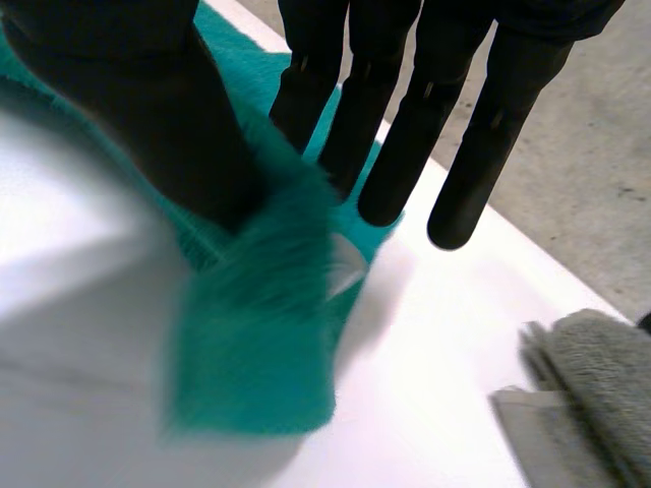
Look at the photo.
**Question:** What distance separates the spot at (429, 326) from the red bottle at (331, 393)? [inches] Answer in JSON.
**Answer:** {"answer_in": null}

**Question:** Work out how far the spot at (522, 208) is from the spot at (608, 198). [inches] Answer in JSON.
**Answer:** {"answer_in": 3.7}

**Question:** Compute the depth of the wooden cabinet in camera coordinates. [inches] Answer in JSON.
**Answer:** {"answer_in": null}

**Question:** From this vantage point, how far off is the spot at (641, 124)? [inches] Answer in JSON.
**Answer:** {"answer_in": 17.4}

